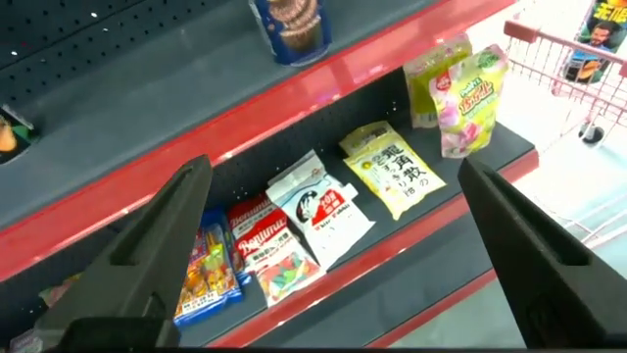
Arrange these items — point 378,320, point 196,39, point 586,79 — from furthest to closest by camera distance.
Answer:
point 378,320 > point 586,79 > point 196,39

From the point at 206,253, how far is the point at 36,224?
40.0 cm

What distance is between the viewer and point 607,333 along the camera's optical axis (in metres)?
0.066

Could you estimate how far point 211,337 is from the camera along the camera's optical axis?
595mm

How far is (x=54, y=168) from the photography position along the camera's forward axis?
33.1 cm

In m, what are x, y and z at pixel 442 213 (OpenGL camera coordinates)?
(0.259, -0.060, -0.645)

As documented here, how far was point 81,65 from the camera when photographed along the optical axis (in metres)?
0.484

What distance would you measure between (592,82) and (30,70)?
951mm

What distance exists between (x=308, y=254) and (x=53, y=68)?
51.2 cm

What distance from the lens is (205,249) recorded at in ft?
2.238

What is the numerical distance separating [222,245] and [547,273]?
2.154 feet

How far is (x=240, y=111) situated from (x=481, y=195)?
24.0cm

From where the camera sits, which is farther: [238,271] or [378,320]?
[378,320]

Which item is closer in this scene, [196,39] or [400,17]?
[400,17]

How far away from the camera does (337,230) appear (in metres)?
0.634

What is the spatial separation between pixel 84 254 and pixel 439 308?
35.89 inches

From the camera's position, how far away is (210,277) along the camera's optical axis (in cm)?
64.0

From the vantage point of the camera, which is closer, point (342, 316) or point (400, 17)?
point (400, 17)

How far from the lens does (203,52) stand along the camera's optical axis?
0.403 meters

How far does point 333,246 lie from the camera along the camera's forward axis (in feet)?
2.053

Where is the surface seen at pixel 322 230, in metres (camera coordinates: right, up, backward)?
(0.019, -0.094, -0.636)

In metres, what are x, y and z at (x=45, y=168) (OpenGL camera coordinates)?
(-0.284, 0.017, -0.338)

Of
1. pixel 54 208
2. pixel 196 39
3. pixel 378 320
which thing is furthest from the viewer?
pixel 378 320
